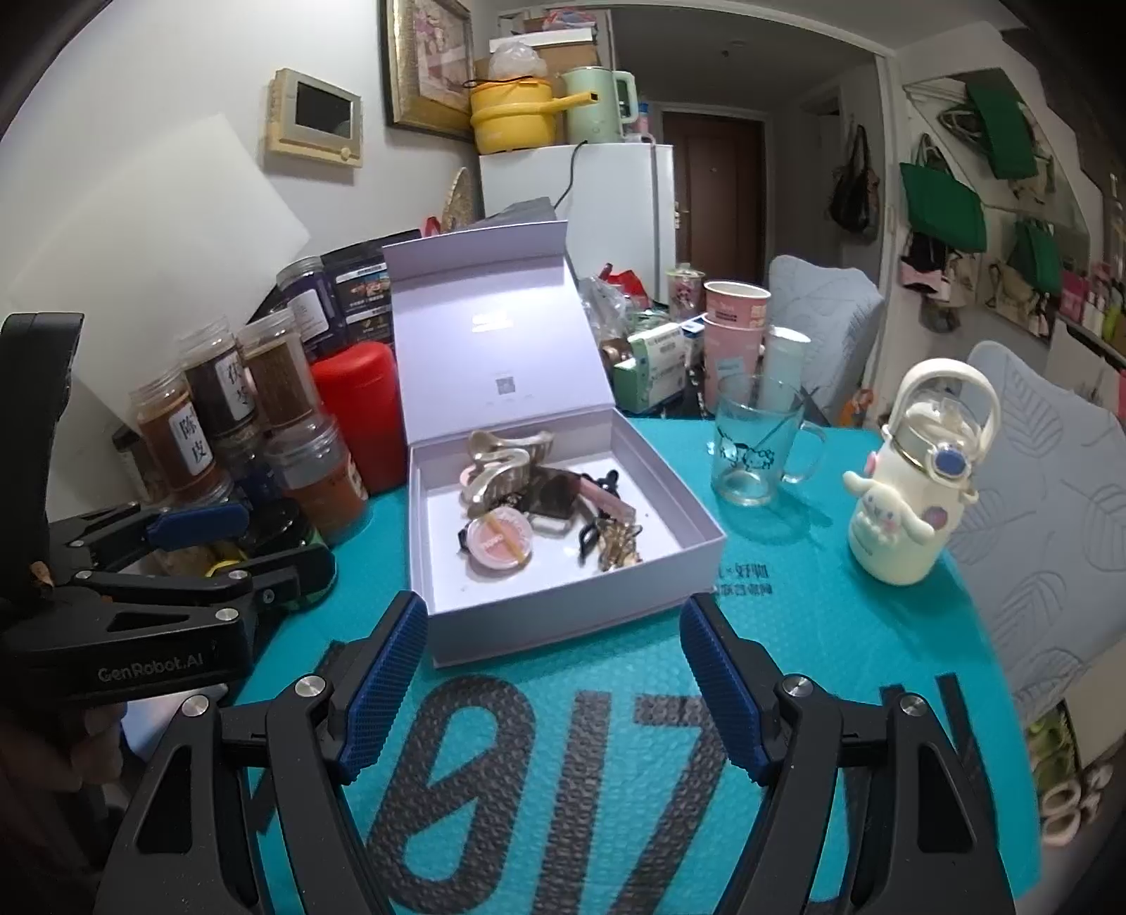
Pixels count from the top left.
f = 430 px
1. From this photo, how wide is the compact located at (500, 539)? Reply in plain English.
Somewhere near 5.6 centimeters.
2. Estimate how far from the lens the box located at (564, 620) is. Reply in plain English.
28.4 centimeters.
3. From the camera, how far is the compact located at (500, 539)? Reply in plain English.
It's about 35.2 centimeters away.
